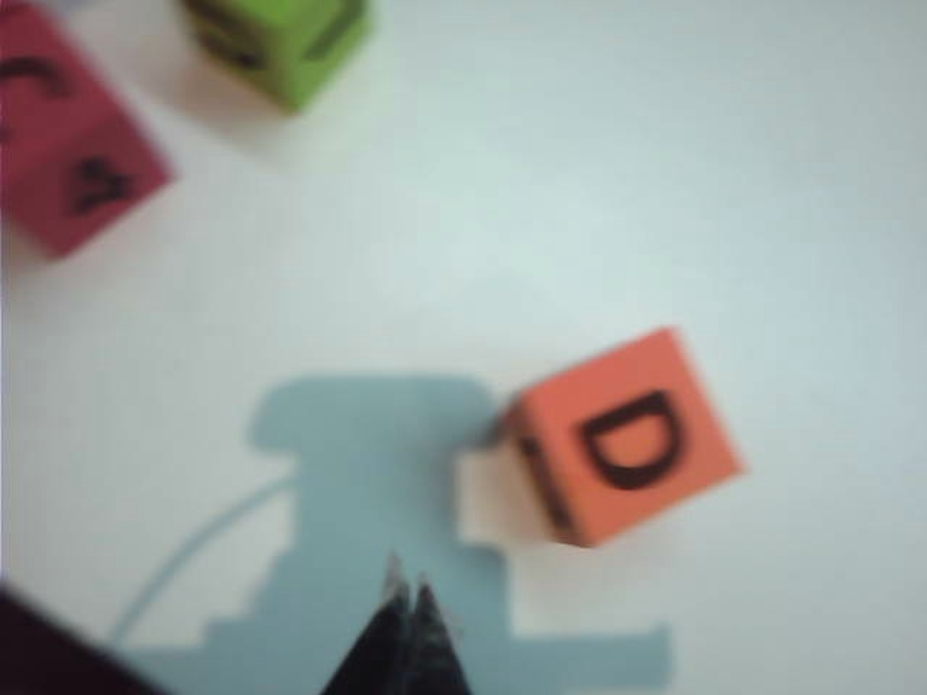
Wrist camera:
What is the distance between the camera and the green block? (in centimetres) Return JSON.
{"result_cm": 22.7}
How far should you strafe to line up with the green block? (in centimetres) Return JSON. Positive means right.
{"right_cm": -5.9}
